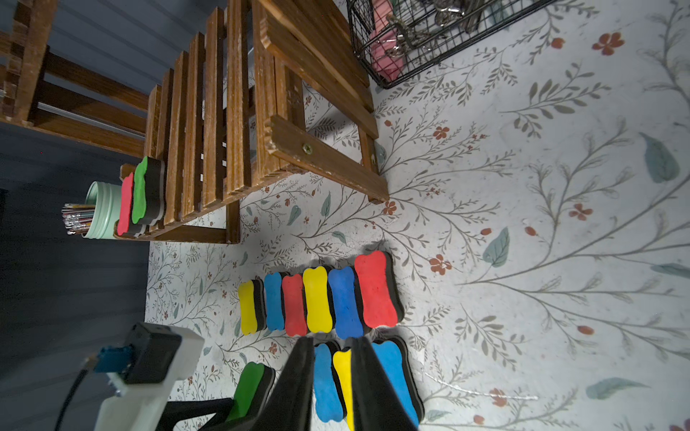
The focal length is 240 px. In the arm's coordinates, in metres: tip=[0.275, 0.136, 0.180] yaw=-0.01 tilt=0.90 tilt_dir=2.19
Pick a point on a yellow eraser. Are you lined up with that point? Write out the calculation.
Yellow eraser: at (320, 319)
Spot straight below the gripper: (442, 303)
Gap right in the image ≈ -0.134 m
Gap up in the image ≈ -0.026 m
Image right, in the arm's axes = (cos(yaw), sin(yaw)) = (cos(-0.01), sin(-0.01)) = (1.000, -0.010)
Image up, in the arm's axes = (-sin(yaw), cos(yaw)) = (0.010, 1.000)
Move = gap right × image right + gap up × image up = -0.134 × (1.000, -0.010) + (-0.026) × (0.010, 1.000) = (-0.134, -0.025) m
Goal = tip + move = (0.275, 0.136) + (-0.134, -0.025) = (0.141, 0.111) m
Distance to move = √((-0.134)² + (-0.025)²) = 0.136 m
Lined up (within 0.02 m)? 0.136 ≥ 0.02, so no
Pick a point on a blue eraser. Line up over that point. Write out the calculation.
Blue eraser: at (341, 277)
Spot straight below the gripper: (442, 303)
Gap right in the image ≈ -0.101 m
Gap up in the image ≈ 0.020 m
Image right, in the arm's axes = (cos(yaw), sin(yaw)) = (cos(-0.01), sin(-0.01)) = (1.000, -0.010)
Image up, in the arm's axes = (-sin(yaw), cos(yaw)) = (0.010, 1.000)
Move = gap right × image right + gap up × image up = -0.101 × (1.000, -0.010) + 0.020 × (0.010, 1.000) = (-0.101, 0.021) m
Goal = tip + move = (0.275, 0.136) + (-0.101, 0.021) = (0.174, 0.157) m
Distance to move = √((-0.101)² + 0.021²) = 0.103 m
Lined up before the move (within 0.02 m)? 0.103 ≥ 0.02, so no
